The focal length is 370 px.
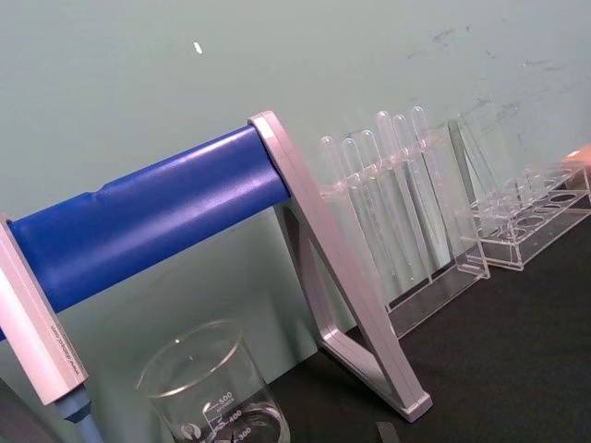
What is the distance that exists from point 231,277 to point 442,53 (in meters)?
0.456

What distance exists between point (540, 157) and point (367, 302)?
553 mm

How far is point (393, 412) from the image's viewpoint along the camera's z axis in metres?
0.336

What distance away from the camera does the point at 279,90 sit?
0.454 meters

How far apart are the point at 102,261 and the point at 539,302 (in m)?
0.427

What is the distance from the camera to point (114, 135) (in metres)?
0.387

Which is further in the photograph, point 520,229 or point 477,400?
point 520,229

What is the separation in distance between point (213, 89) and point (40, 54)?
17.2cm

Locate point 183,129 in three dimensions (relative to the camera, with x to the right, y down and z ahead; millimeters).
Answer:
(-130, -98, 414)

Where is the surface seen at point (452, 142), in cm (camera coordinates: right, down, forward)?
(22.9, -10.8, 53.2)

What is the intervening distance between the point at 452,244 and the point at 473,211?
0.058m

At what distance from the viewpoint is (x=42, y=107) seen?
1.187 ft

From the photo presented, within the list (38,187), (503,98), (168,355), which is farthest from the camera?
(503,98)

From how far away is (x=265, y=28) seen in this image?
1.451 ft

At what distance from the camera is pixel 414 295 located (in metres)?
0.452

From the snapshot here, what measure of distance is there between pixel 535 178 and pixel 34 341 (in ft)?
2.060

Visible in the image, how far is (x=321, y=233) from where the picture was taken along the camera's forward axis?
299mm

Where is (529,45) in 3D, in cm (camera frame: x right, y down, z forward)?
(40.5, -29.7, 62.8)

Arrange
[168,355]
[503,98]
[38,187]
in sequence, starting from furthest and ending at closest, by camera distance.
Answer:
[503,98]
[38,187]
[168,355]

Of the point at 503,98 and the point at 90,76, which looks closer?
the point at 90,76

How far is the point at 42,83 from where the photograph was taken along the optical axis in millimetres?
360

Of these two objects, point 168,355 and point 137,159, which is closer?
point 168,355

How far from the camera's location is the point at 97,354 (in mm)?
395
